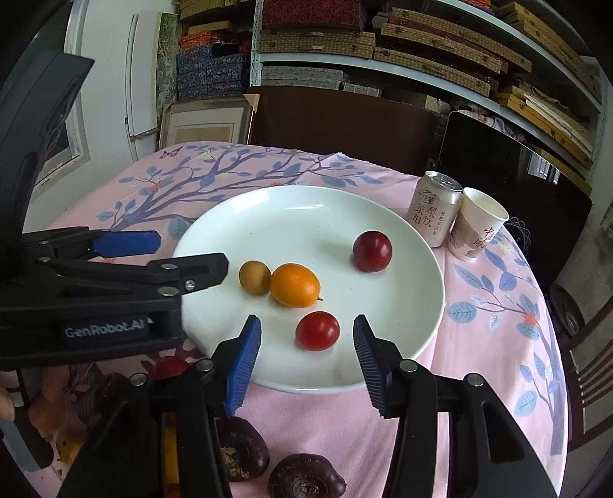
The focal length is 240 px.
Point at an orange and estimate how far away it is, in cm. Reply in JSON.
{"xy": [294, 286], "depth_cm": 18.1}
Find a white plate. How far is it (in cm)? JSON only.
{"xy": [311, 227], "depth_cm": 28.5}
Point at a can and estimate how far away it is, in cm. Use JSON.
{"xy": [435, 203], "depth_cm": 24.8}
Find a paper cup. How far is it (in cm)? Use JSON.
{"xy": [482, 215], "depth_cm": 22.0}
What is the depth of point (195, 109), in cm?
99.0
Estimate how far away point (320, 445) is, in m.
0.124
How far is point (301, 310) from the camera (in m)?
0.199
